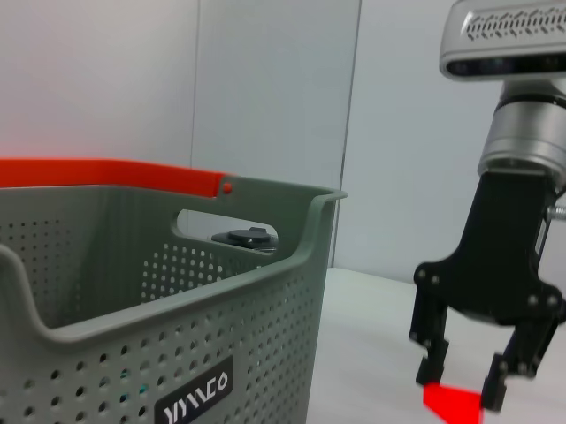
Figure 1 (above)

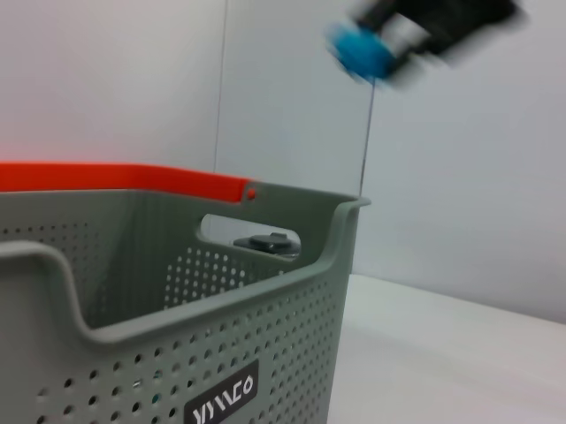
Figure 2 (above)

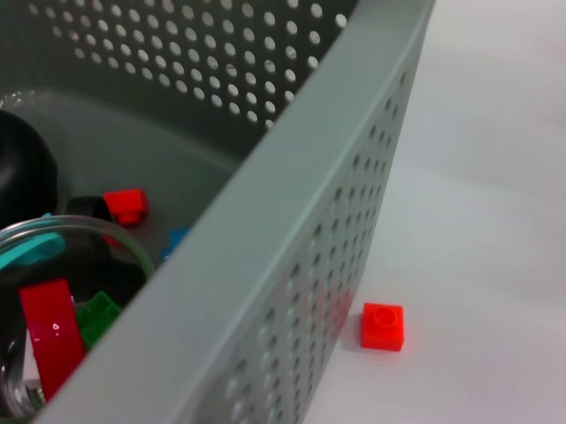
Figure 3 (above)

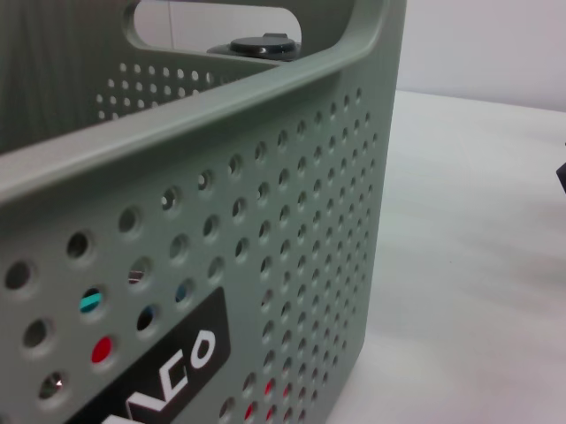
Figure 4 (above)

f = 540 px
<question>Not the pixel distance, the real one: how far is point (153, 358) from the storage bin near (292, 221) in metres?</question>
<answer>0.057</answer>
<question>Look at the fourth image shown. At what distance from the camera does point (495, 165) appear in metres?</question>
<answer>0.492</answer>
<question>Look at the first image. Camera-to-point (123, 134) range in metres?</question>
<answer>0.521</answer>
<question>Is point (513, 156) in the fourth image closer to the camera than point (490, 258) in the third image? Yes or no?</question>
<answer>No.</answer>
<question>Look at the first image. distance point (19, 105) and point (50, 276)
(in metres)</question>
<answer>0.144</answer>
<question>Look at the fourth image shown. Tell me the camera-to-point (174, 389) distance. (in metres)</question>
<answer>0.113</answer>
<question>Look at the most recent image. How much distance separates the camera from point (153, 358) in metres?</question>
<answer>0.105</answer>
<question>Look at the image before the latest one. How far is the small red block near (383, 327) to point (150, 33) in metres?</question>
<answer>0.166</answer>
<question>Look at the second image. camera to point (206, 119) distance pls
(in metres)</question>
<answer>0.593</answer>
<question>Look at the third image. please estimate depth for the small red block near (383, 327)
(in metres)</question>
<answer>0.213</answer>
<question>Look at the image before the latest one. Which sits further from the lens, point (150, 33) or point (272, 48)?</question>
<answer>point (150, 33)</answer>
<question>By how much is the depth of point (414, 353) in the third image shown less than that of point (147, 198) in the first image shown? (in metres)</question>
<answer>0.284</answer>
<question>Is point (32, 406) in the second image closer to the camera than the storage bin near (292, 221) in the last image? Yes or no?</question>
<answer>No.</answer>
